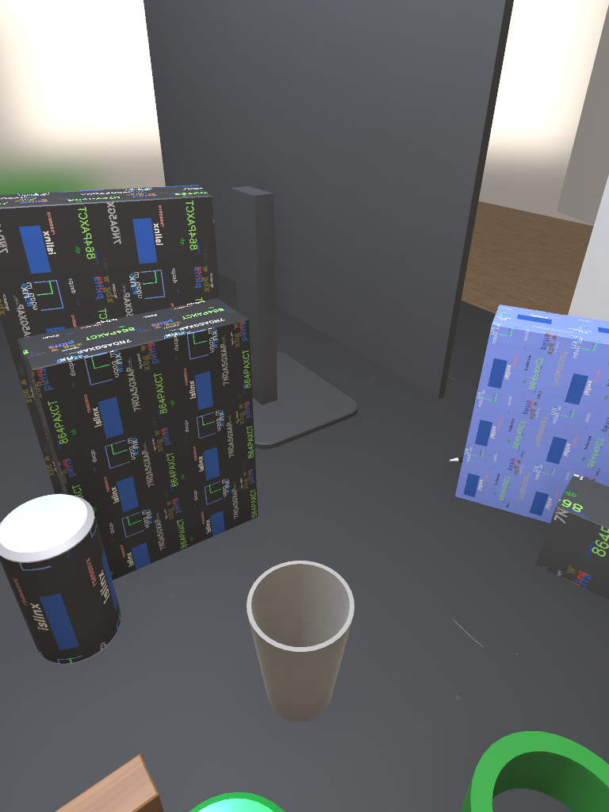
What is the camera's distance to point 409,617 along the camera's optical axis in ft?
1.481

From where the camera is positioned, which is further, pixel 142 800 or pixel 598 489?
pixel 598 489

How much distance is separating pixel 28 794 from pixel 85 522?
170 mm

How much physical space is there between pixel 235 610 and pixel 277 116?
0.485 metres

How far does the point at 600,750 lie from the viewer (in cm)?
36.3

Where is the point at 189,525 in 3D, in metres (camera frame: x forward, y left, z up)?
(0.502, 0.110, -0.113)

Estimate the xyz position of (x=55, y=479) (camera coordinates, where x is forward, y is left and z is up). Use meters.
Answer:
(0.568, 0.268, -0.079)

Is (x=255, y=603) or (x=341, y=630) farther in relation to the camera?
(x=255, y=603)

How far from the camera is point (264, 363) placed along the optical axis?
2.268 feet

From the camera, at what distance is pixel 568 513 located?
18.00 inches

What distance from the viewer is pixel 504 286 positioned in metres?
3.134

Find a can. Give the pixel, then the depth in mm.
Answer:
[60, 576], 362 mm

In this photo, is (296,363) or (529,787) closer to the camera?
(529,787)

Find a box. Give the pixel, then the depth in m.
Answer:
[151, 425], 0.429 m

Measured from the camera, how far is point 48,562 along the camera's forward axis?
0.352 m

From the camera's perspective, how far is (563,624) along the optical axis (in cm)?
44.7

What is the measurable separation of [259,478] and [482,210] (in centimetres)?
505.0

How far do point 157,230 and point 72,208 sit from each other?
2.80 inches

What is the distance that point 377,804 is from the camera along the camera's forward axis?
335mm
